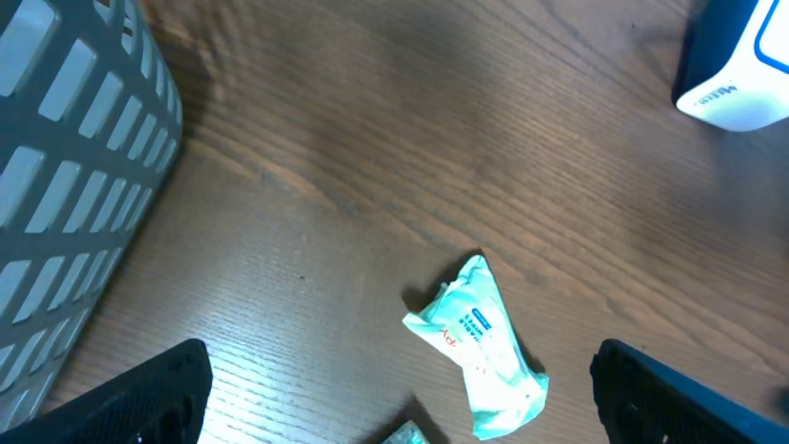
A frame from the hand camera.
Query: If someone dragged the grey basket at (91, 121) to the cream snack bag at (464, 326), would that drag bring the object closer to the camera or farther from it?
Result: farther
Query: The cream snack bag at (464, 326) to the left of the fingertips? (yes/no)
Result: no
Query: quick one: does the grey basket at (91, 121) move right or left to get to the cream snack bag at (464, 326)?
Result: right
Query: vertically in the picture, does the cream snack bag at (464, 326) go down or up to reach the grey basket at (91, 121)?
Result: up
